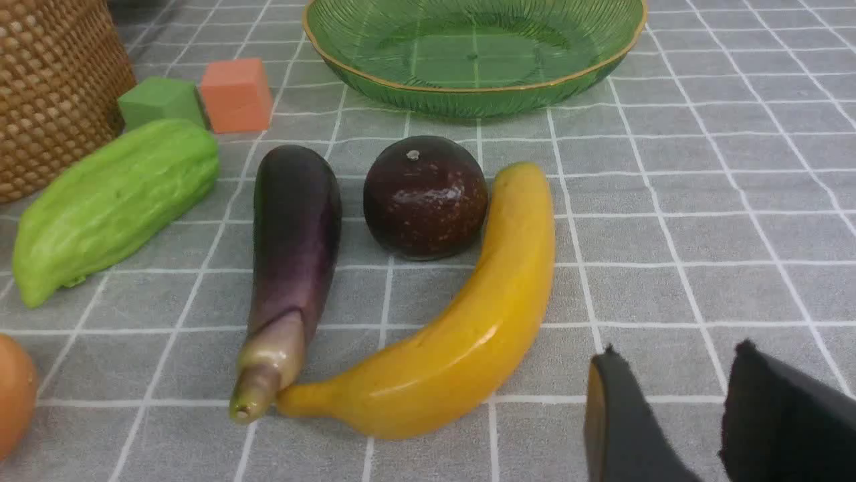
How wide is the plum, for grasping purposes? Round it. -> 0.06 meters
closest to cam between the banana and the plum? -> the banana
